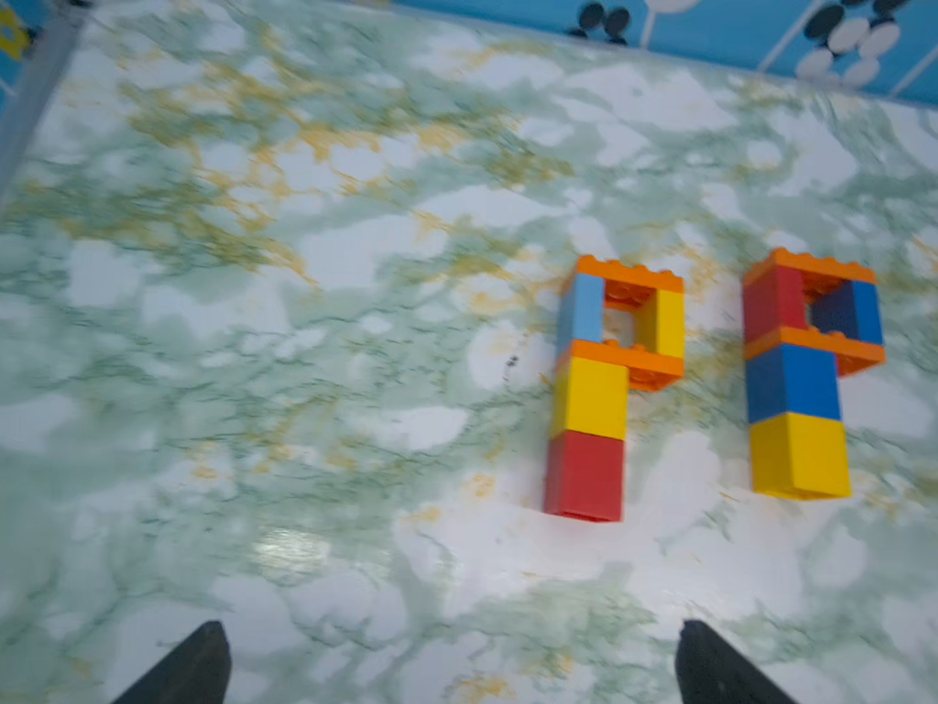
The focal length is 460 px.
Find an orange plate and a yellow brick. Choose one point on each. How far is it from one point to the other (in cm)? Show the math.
Orange plate: pixel (655, 369), depth ~ 25.2 cm
Yellow brick: pixel (797, 446), depth ~ 24.5 cm
Gap across the image ~ 8.2 cm
Depth gap = 25.2 - 24.5 = 0.7 cm
Distance = sqrt(gap across the image**2 + depth gap**2) = sqrt(8.2**2 + 0.7**2) = 8.2 cm
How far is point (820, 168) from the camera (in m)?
0.341
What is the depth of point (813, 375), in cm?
25.7
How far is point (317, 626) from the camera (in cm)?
23.0
